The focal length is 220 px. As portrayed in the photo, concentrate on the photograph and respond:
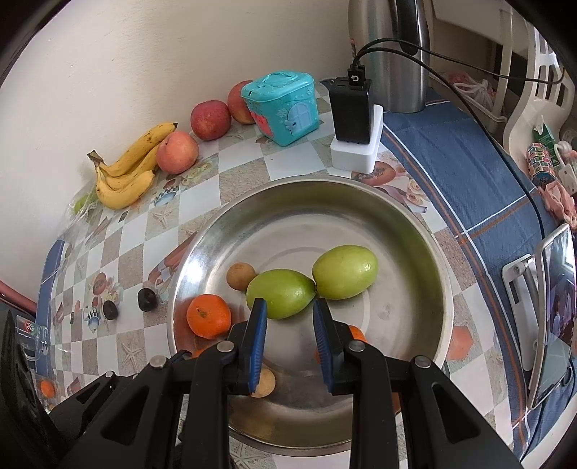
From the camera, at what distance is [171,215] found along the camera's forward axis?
277 millimetres

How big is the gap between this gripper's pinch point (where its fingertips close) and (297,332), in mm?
57

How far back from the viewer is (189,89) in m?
0.316

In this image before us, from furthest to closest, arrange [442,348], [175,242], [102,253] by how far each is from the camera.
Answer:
1. [102,253]
2. [175,242]
3. [442,348]

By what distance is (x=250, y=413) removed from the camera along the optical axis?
138 mm

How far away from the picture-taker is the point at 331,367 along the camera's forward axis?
2.71 inches

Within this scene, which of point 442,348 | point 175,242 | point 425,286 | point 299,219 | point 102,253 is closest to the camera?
point 442,348

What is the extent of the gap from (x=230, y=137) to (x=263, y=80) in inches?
5.02

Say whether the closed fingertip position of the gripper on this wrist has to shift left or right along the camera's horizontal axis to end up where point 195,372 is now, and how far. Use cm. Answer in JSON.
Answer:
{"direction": "left", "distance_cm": 3.2}

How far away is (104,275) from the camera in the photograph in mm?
276

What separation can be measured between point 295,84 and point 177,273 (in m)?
0.246

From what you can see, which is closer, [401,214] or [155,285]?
[401,214]

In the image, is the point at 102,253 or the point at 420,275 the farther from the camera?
the point at 102,253

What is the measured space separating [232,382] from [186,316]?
0.431 feet

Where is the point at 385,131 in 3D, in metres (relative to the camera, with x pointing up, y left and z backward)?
(0.159, -0.134, -0.250)

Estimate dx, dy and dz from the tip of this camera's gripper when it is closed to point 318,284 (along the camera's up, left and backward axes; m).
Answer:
(0.010, -0.021, -0.030)

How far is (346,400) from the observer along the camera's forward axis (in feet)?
0.452

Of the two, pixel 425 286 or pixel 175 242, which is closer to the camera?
pixel 425 286

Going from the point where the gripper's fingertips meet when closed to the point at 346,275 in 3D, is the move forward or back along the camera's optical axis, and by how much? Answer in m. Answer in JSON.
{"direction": "forward", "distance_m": 0.020}

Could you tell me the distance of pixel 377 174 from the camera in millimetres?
224

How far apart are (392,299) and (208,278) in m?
0.171

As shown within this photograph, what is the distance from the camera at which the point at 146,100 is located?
30.0cm

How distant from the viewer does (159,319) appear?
21.4 cm

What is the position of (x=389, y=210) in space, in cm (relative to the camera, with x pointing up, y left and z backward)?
(3.1, -8.6, -17.0)

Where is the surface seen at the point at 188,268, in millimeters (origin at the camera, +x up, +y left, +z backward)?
(-19, 95, -196)

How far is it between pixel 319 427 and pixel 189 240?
9.32 inches

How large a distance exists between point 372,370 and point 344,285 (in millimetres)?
91
